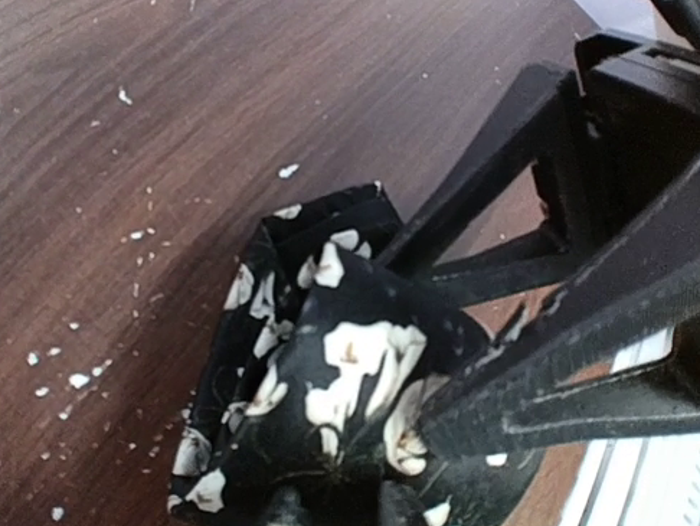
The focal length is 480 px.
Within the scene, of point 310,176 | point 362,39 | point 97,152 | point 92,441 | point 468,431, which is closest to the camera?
point 468,431

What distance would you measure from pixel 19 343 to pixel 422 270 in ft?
0.39

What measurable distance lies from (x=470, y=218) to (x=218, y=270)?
3.25 inches

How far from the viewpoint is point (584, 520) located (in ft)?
0.61

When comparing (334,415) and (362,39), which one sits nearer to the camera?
(334,415)

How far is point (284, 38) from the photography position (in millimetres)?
201

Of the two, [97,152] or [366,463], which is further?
[97,152]

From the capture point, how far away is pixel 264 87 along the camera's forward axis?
0.19 metres

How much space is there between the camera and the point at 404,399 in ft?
0.30

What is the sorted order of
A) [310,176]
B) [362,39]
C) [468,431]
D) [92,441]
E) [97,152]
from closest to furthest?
[468,431] → [92,441] → [97,152] → [310,176] → [362,39]

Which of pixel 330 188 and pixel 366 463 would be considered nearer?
pixel 366 463

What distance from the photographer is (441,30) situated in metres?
0.26

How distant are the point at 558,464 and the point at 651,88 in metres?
0.17

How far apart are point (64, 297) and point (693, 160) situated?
161 mm

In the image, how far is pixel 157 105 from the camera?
0.16 meters

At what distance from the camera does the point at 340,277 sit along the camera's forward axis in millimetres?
95

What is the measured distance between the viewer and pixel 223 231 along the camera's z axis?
160 millimetres

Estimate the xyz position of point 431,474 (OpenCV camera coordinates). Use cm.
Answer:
(1.7, 4.3, 9.1)

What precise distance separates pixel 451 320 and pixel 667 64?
3.17 inches

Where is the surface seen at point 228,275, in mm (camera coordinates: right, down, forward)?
(-40, 4, 155)

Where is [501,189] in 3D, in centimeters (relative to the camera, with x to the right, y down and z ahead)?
(3.8, -1.8, 11.7)

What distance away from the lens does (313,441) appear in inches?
3.47

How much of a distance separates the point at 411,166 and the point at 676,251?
151 mm
